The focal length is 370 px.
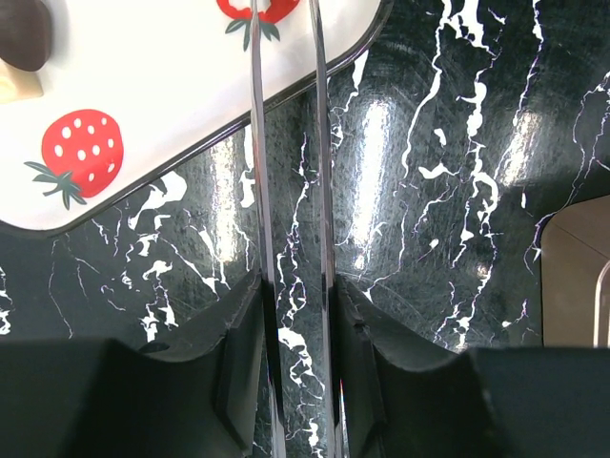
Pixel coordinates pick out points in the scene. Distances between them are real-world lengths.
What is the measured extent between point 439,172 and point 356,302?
0.467ft

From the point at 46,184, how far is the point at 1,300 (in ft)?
0.339

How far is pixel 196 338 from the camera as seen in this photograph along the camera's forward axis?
7.9cm

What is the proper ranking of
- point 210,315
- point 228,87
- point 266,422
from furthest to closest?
point 266,422 → point 228,87 → point 210,315

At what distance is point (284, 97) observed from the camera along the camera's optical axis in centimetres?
18.5

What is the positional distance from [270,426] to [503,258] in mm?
227

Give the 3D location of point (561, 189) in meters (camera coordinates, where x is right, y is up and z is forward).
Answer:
(0.156, 0.026, 0.225)

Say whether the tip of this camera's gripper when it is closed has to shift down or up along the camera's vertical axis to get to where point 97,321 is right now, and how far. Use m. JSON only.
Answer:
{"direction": "down", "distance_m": 0.044}

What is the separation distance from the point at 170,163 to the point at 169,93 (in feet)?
0.121

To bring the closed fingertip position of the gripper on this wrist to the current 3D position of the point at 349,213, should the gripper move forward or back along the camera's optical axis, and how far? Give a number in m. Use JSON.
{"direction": "forward", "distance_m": 0.082}

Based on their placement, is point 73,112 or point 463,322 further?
point 463,322

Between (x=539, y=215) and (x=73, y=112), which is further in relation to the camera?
(x=539, y=215)

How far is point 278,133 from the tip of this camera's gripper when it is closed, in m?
0.098

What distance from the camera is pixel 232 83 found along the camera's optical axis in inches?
7.54

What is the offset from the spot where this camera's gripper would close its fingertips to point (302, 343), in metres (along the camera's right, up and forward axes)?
(-0.001, -0.062, 0.124)

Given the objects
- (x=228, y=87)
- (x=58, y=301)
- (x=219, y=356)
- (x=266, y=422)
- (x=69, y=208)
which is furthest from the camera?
(x=266, y=422)

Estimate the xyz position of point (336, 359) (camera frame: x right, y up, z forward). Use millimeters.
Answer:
(11, -46, 135)

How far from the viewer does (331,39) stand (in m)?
0.178

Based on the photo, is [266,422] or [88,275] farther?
[266,422]

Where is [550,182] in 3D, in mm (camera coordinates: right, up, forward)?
(148, 30, 223)

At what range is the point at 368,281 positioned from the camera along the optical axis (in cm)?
25.1

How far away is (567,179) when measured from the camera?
0.730 feet

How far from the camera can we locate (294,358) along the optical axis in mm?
279

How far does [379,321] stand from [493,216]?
17.5 cm

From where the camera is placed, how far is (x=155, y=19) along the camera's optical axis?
0.598ft

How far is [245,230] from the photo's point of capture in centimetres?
23.5

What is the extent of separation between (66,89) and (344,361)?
199 millimetres
